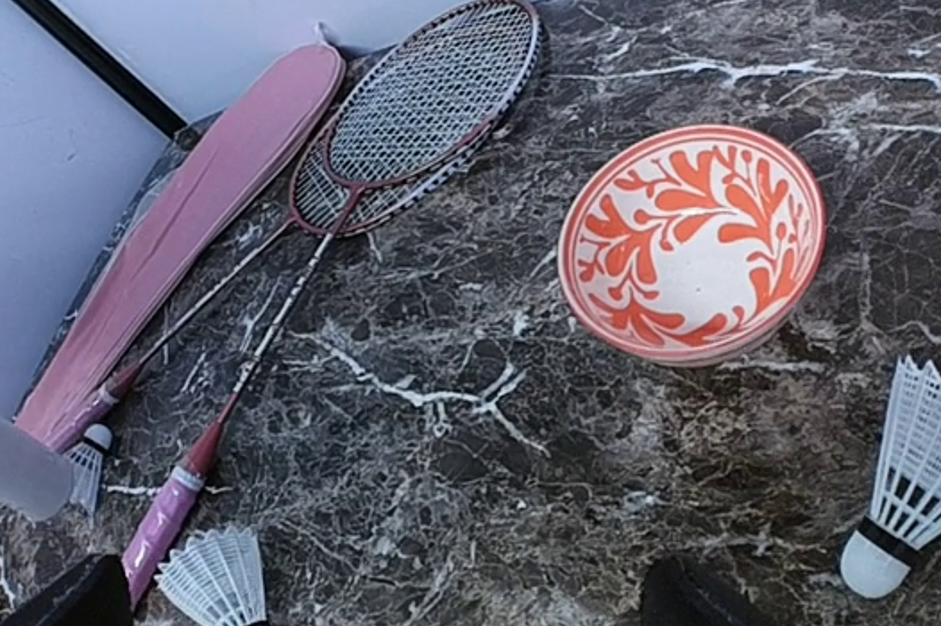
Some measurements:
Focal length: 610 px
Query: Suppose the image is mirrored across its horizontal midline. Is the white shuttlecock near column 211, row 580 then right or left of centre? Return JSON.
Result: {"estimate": "left"}
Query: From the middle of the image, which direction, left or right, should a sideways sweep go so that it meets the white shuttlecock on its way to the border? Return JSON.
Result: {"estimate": "left"}
